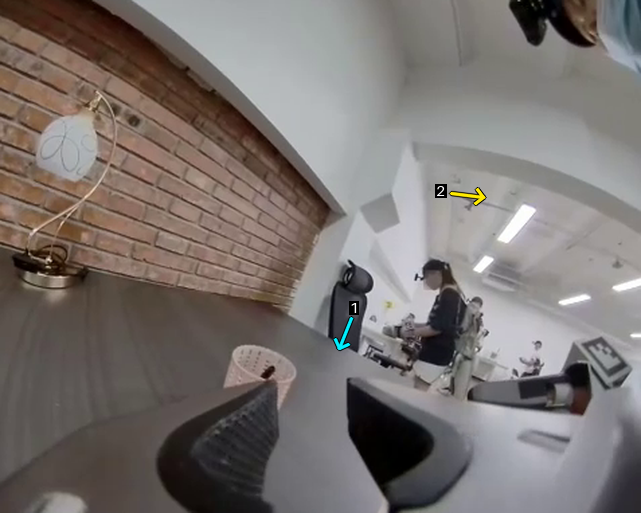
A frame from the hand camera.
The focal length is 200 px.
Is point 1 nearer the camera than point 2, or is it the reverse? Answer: Pretty sure it's point 1.
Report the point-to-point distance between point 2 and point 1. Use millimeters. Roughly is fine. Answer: roughly 3275 millimeters
